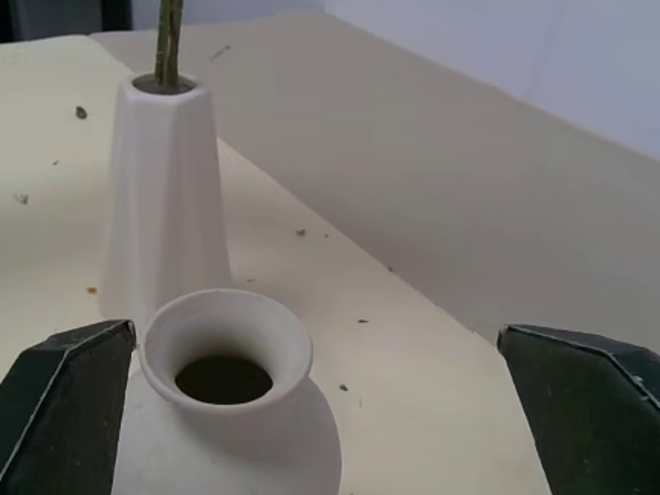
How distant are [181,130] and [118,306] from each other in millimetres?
106

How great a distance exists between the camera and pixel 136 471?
0.519 ft

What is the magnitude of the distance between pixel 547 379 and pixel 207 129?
237 mm

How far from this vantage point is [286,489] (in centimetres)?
16.2

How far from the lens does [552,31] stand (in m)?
0.701

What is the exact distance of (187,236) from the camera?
0.303 m

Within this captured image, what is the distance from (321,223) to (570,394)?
0.389 m

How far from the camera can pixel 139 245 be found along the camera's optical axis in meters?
0.298

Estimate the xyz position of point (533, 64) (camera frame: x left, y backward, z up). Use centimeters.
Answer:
(-23.2, -72.6, 20.9)

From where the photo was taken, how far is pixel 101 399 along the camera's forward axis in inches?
3.23

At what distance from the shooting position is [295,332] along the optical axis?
16.9 cm

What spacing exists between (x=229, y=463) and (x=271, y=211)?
334 millimetres

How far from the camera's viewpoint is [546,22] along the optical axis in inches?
27.74

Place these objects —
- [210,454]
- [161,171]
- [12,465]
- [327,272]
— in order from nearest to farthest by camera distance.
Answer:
[12,465], [210,454], [161,171], [327,272]

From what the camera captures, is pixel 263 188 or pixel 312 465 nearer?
pixel 312 465

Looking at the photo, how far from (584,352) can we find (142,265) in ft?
0.834

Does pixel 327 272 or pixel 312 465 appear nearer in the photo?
pixel 312 465

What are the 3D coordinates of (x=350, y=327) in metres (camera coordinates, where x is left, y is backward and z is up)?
(-0.013, -0.382, -0.051)

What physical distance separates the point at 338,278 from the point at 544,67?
0.442 meters

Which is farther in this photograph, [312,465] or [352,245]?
[352,245]

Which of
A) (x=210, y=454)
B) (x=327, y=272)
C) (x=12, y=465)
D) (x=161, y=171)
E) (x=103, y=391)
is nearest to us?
(x=12, y=465)

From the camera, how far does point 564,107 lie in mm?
711

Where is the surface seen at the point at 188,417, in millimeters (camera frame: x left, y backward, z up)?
(37, -154, -45)
